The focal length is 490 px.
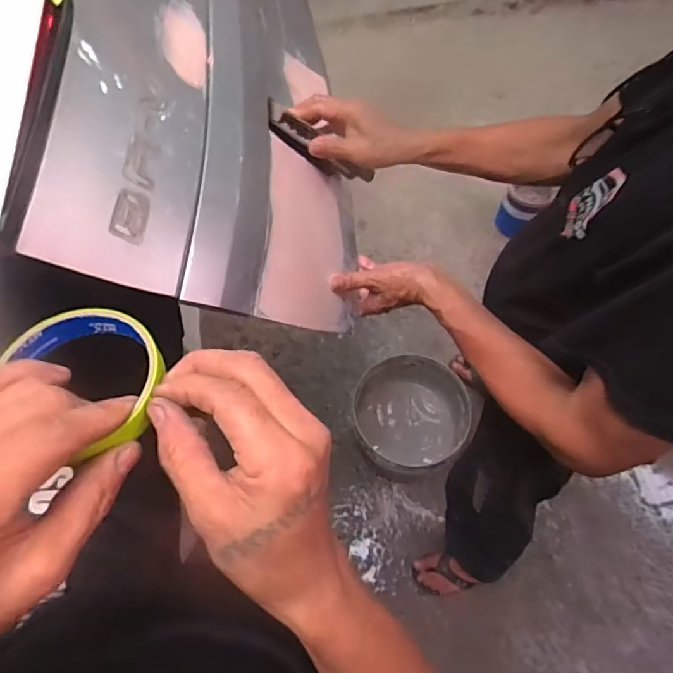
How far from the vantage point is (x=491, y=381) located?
1.706 ft

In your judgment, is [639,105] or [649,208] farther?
[639,105]

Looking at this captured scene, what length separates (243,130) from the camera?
464 mm

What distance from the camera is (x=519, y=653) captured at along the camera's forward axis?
1165 mm

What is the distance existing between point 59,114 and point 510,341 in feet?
1.448

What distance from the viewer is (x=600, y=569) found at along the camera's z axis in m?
1.209

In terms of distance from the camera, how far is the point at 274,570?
0.240 m

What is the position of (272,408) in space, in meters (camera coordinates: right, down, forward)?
(-0.032, 0.036, 0.245)

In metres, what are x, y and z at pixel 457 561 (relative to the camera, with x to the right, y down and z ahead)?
(0.295, 0.547, 1.200)

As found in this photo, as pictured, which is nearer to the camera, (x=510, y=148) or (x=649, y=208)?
(x=649, y=208)

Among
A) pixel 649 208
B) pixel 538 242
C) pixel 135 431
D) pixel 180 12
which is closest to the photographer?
pixel 135 431

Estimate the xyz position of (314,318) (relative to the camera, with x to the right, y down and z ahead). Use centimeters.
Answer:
(-2.4, -2.0, 53.4)

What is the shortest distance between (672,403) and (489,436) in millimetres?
547

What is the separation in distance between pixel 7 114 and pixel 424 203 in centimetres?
160.4

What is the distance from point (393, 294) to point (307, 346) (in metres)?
1.027

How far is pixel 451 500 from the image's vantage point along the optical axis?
1.097 meters

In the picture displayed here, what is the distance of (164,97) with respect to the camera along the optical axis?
1.339 ft

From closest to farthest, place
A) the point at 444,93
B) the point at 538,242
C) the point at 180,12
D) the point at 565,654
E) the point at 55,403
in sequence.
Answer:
1. the point at 55,403
2. the point at 180,12
3. the point at 538,242
4. the point at 565,654
5. the point at 444,93

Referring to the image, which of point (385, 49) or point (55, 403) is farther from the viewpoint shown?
point (385, 49)

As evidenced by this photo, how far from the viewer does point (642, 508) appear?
1.295m

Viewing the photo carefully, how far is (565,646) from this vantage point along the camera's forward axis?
3.822 ft

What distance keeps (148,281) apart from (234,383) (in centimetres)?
17.3
